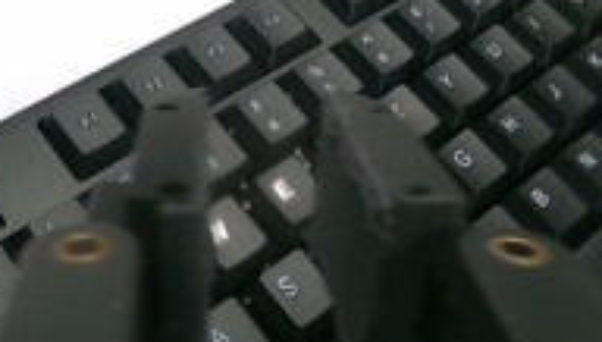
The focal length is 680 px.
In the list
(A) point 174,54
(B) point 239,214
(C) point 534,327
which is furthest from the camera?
(A) point 174,54

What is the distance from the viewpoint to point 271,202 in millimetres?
153

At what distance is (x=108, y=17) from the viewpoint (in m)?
0.197

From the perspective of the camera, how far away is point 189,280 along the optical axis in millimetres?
83

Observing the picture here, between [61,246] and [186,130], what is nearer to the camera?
[61,246]

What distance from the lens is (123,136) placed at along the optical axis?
6.07 inches

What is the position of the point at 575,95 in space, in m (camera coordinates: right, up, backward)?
(0.071, 0.019, -0.190)

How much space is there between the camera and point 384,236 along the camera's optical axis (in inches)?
3.23

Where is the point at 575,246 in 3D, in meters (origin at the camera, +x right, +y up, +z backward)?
(0.066, -0.019, -0.173)

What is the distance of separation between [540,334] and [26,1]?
0.175 meters

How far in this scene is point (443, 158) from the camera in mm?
170

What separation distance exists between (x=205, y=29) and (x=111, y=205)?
100 mm

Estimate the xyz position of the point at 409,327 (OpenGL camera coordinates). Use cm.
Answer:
(1.3, -1.9, -8.5)

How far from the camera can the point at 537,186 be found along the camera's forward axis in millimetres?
172

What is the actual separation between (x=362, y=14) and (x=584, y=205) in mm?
75

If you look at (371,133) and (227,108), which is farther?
(227,108)

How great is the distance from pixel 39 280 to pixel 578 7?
0.183m

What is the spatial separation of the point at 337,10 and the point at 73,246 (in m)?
0.130

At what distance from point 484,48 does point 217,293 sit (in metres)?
0.100

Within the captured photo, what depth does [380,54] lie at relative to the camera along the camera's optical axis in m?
0.182

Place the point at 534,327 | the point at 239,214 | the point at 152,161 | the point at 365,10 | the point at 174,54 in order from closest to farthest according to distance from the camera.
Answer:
the point at 534,327
the point at 152,161
the point at 239,214
the point at 174,54
the point at 365,10

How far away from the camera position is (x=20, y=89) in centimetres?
17.7

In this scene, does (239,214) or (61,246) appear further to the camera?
(239,214)
